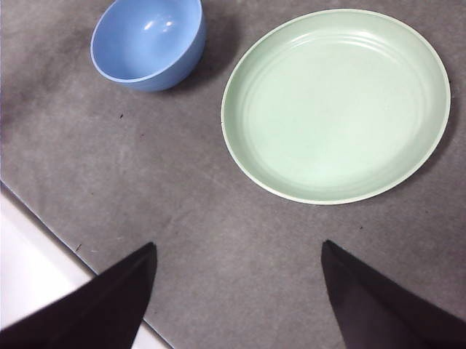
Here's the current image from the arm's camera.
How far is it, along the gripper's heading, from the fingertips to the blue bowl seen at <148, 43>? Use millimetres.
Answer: Approx. 343 mm.
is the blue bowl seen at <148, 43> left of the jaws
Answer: yes
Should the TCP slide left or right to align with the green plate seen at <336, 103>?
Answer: Looks like right.
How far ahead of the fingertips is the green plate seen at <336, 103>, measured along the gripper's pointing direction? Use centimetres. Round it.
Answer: Approx. 22 cm.
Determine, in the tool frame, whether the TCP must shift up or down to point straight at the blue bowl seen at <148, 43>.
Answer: Go up.
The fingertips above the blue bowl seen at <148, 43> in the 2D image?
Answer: No.
